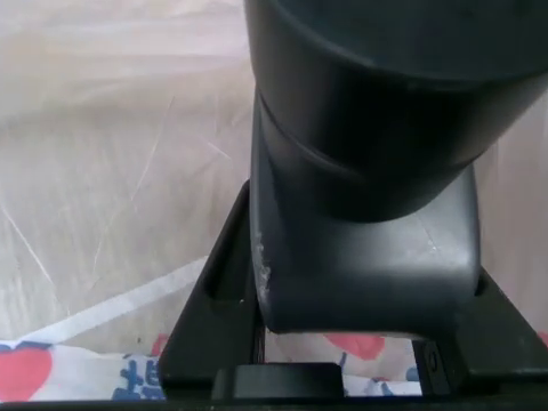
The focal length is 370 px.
<question>Looking at this photo, what's the depth of point (139, 69), in m?</question>
<answer>0.196</answer>
<question>Would point (211, 167) be more than 0.1 metres from the camera in this shot? Reply YES or NO.</question>
<answer>YES</answer>
<question>is point (6, 180) closer than 0.1 metres to the camera
Reply YES or NO.</question>
<answer>NO</answer>
<question>Next, the distance between point (113, 333) and point (211, 167). I need it in m.</question>
<answer>0.087</answer>
<question>What's nearer the camera in this picture, point (169, 77) or point (113, 333)?</question>
<answer>point (113, 333)</answer>
<question>In three-dimensional space, how far apart are point (56, 349) and point (169, 77), in m?</question>
<answer>0.137</answer>
<question>Quick one: depth of point (147, 341), in m?</question>
<answer>0.165</answer>
<question>Is point (56, 349) out past 0.13 metres from the camera? Reply YES or NO.</question>
<answer>YES</answer>
